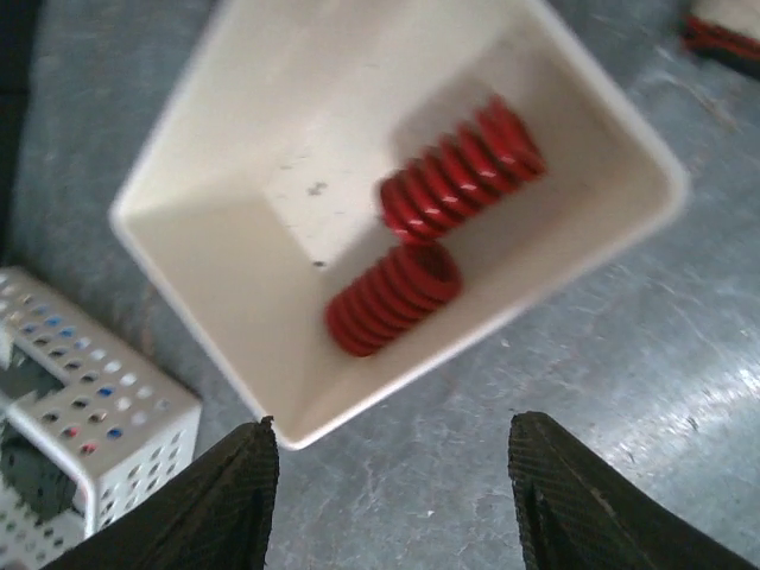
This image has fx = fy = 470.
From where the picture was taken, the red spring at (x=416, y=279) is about 0.17m away.
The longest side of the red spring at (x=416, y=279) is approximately 0.06m.
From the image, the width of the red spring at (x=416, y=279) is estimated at 0.03m.
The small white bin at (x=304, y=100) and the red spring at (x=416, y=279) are 0.09m apart.
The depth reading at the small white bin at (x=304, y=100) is 0.19m.
